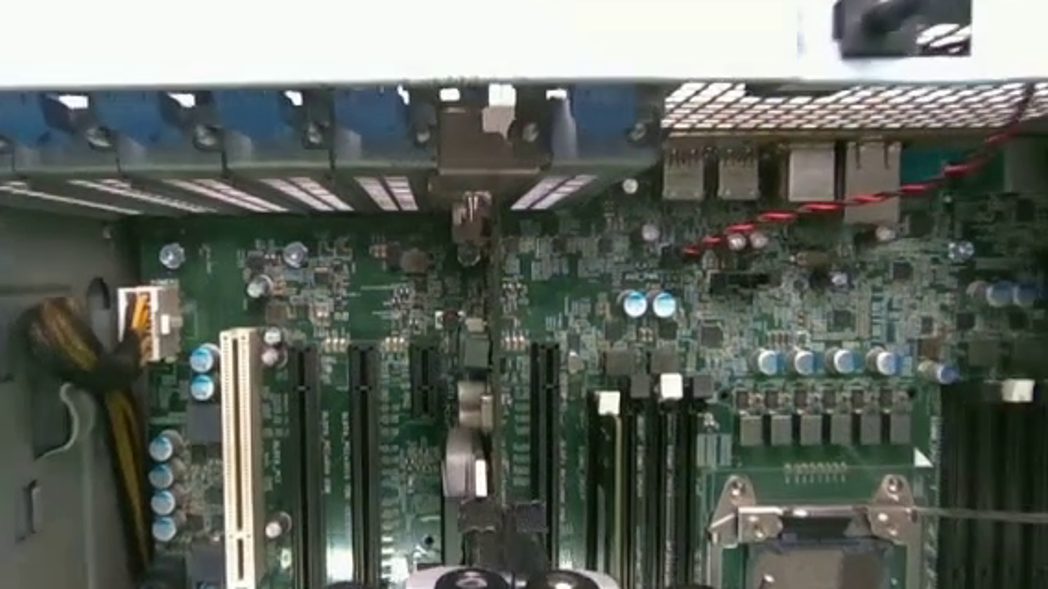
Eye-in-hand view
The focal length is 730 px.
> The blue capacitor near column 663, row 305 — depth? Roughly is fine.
242 millimetres
